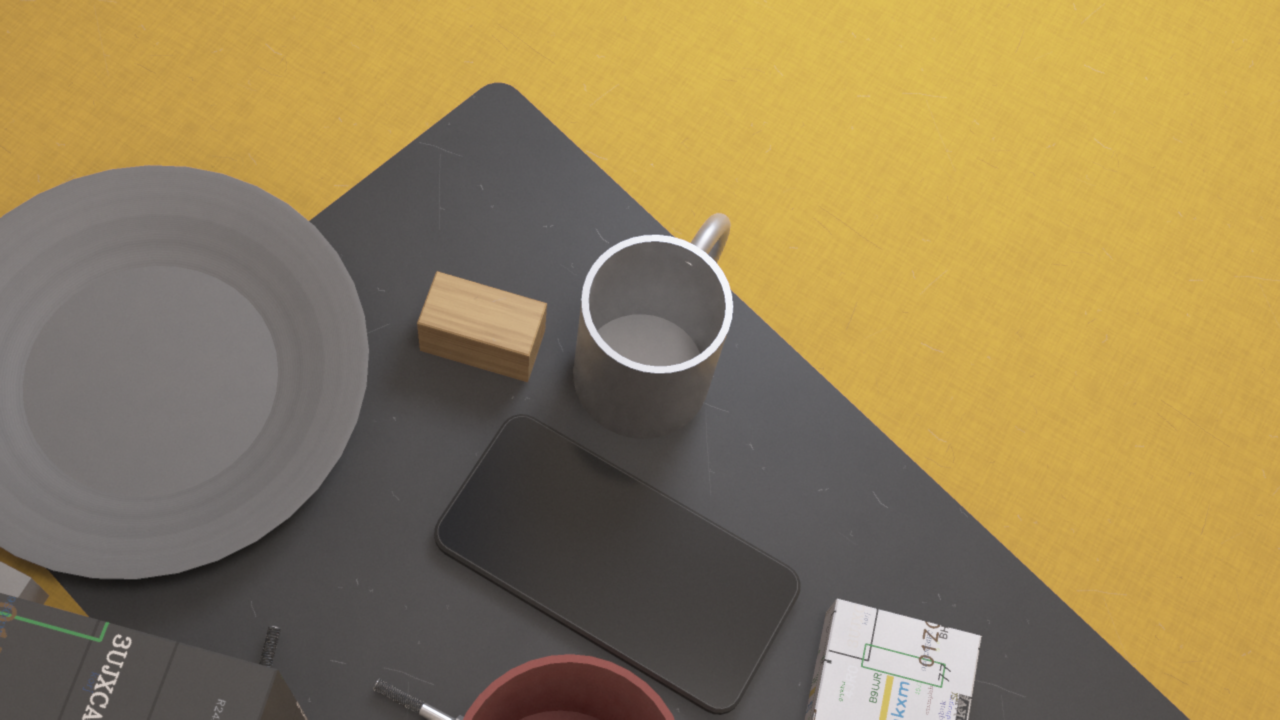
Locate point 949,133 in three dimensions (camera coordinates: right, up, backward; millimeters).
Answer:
(164, 120, -854)

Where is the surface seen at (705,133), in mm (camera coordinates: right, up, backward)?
(34, 118, -841)

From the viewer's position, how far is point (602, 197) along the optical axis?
0.821 meters

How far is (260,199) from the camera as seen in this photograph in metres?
0.778

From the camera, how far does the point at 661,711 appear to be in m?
0.617

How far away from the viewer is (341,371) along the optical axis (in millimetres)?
752

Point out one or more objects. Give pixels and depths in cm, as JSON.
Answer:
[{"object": "plate", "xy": [167, 370], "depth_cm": 76.2}, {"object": "bolt", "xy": [411, 702], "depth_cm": 70.9}]

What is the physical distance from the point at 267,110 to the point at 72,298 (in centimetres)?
13.8

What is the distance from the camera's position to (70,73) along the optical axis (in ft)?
2.702

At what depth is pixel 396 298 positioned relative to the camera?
2.592 feet

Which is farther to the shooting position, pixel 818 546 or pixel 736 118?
pixel 736 118

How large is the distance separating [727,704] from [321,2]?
0.423 meters

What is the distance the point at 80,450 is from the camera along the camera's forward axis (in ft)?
2.438

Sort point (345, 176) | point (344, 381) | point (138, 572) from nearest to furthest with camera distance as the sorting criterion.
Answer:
point (138, 572)
point (344, 381)
point (345, 176)

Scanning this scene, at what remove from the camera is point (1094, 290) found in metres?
0.824

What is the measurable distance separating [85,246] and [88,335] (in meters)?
0.045

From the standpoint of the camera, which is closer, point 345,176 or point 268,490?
point 268,490

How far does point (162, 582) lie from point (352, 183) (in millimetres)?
220
